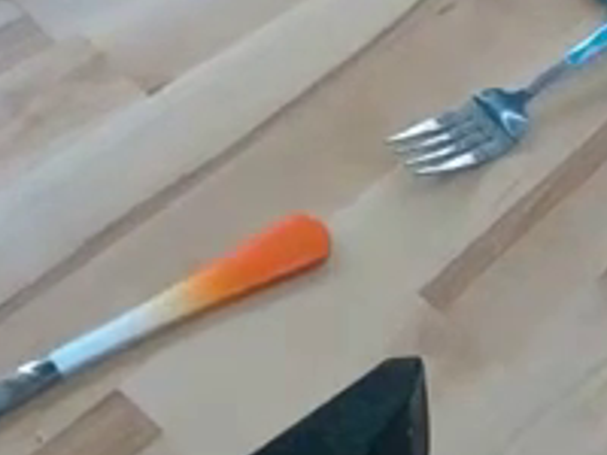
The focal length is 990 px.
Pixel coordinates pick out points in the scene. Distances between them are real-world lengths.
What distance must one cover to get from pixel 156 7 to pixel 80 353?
6.21 inches

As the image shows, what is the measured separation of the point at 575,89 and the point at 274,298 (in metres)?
0.162

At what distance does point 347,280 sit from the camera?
0.364 meters

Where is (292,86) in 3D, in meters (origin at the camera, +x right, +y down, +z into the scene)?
(-0.002, -0.057, 0.412)

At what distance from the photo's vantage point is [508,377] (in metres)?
0.343

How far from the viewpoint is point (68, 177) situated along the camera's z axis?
1.269 feet

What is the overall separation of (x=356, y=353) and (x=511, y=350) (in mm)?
55

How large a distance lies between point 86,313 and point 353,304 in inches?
3.52

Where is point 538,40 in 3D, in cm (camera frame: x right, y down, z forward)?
(10.5, -8.3, 42.8)

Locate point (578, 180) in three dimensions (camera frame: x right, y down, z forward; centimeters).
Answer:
(11.2, -1.9, 38.8)

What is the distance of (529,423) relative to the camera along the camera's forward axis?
1.095 ft

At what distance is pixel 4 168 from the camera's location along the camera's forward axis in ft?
1.276

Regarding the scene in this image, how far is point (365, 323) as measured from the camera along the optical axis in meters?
0.355

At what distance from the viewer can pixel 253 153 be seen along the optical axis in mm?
394

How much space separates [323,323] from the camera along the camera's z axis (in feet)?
1.165

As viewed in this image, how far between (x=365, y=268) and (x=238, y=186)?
0.191 ft

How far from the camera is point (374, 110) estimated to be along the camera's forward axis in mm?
406

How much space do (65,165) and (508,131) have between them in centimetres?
16.8
